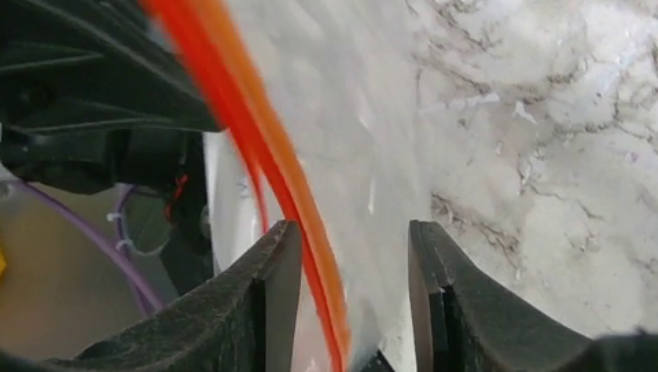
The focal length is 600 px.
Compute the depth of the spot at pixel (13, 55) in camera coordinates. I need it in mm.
About 183 millimeters
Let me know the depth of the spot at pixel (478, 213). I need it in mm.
About 350 millimeters
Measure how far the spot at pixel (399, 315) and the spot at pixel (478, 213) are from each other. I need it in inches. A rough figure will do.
About 3 inches
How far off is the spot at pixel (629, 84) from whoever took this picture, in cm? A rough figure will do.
About 30 centimeters
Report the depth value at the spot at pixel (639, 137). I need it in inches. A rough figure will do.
About 11 inches
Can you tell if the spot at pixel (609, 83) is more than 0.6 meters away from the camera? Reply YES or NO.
NO
